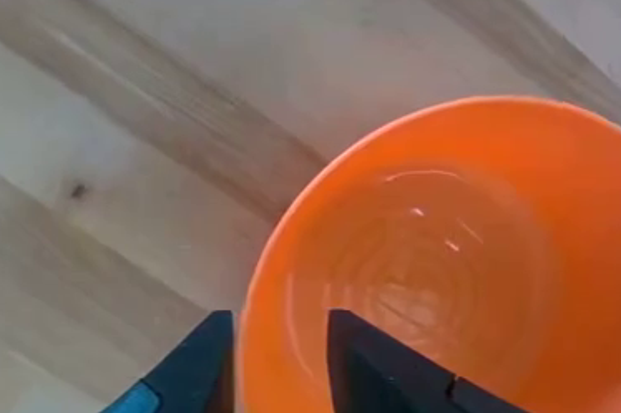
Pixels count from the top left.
What is the forward (approach-axis) distance from the jaw tips to the small glossy orange plastic bowl at x=493, y=299? Tell me briefly. -> Estimated 5.7 cm.
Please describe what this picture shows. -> A dark gripper holds its two fingers on either side of the rim of an orange bowl above a wooden surface.
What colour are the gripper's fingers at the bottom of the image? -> The gripper's fingers are black.
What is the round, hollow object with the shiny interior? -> A plastic bowl
From the wrist camera view, is the small glossy orange plastic bowl at x=493, y=299 on the gripper's left side? -> no
